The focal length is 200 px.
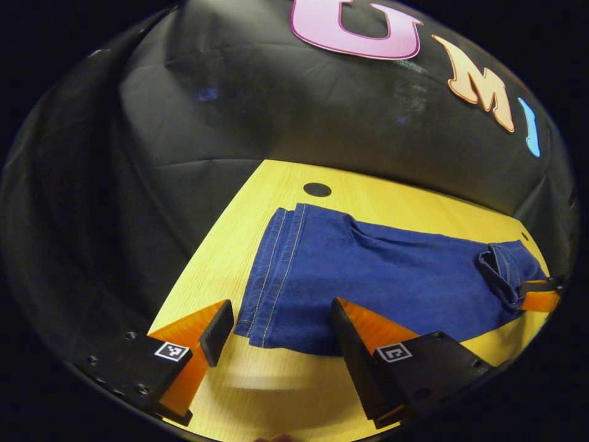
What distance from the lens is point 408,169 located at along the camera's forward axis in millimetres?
370

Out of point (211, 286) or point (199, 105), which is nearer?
point (211, 286)

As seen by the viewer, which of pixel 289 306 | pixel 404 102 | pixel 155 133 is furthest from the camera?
pixel 155 133

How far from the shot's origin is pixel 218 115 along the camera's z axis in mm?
347

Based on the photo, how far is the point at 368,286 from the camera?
17.0 cm

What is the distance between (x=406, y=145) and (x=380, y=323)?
0.39 m

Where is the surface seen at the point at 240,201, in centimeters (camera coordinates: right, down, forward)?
(-7.9, -3.3, 27.7)

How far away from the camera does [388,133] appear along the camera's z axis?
324 mm

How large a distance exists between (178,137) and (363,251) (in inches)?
19.62

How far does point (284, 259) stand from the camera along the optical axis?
187 mm

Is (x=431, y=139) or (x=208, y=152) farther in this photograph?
(x=208, y=152)

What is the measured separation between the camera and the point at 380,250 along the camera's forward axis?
207mm

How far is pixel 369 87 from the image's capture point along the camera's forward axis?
0.864 feet

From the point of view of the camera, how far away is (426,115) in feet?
0.89

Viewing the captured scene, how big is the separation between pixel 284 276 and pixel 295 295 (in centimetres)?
2.3

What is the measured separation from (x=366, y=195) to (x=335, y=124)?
0.17 meters

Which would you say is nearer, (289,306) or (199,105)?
(289,306)

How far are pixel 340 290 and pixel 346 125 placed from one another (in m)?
0.33

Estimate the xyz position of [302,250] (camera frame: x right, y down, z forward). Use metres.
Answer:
(0.008, 0.034, 0.201)

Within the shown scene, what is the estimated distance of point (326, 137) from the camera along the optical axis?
361mm

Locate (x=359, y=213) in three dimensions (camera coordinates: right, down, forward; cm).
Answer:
(9.6, -1.2, 27.7)

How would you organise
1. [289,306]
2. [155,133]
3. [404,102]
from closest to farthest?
[289,306], [404,102], [155,133]

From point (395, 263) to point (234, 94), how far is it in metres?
0.43
